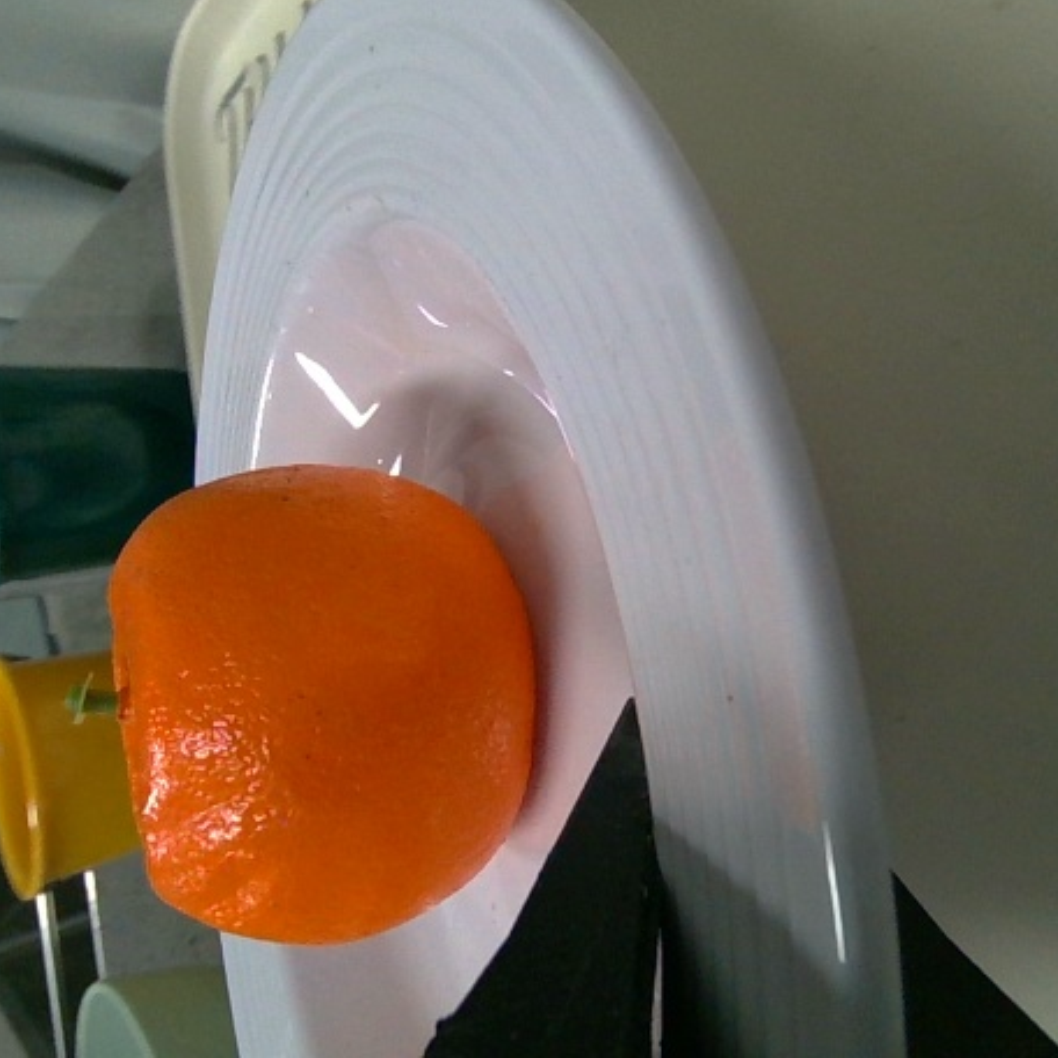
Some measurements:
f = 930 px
real distance the orange @ [316, 699] to the plate @ [609, 409]: 67 mm
width of the orange: 58 mm
camera-to-orange distance: 121 mm
